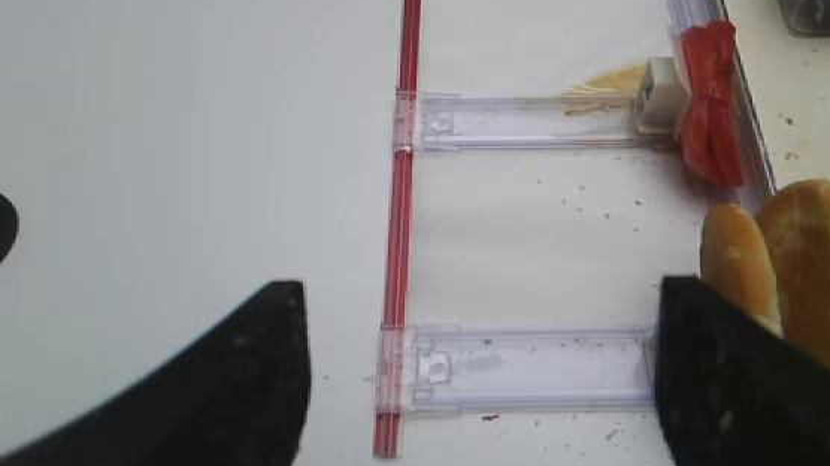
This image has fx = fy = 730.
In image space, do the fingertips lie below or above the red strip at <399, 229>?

Below

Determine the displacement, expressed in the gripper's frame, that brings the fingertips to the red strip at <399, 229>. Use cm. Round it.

4 cm left; 10 cm down; 23 cm forward

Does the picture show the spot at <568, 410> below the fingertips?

Yes

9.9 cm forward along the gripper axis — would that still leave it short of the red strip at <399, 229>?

Yes

